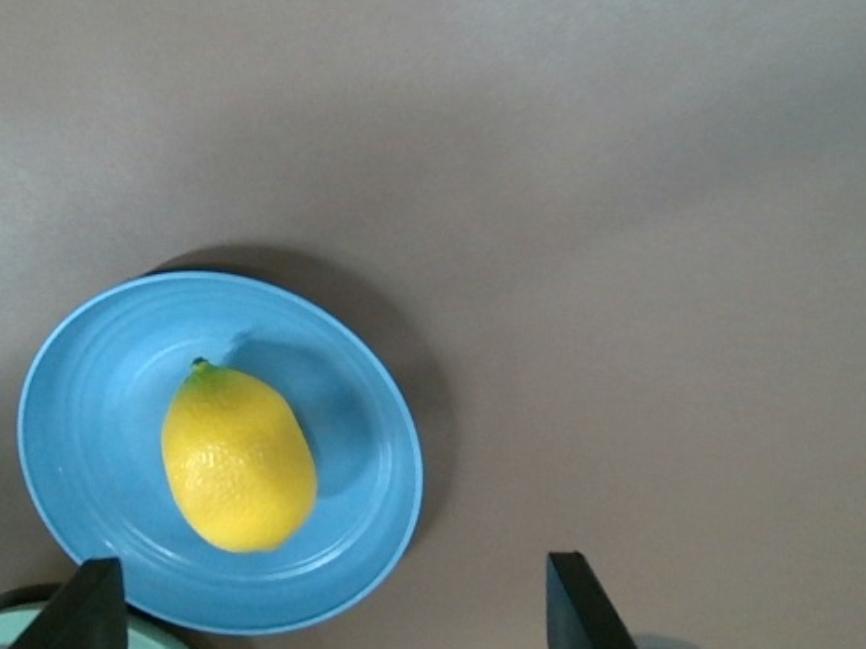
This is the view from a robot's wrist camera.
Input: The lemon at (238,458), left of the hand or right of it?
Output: left
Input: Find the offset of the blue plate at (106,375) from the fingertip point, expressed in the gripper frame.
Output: 4.9 in to the left; 0.1 in up; 7.5 in forward
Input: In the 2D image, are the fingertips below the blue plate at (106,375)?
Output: yes
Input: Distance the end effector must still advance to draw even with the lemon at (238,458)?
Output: 5.3 in
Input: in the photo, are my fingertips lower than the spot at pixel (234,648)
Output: no
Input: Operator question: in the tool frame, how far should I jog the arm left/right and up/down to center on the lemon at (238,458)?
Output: 1.9 in to the left; 0.8 in down
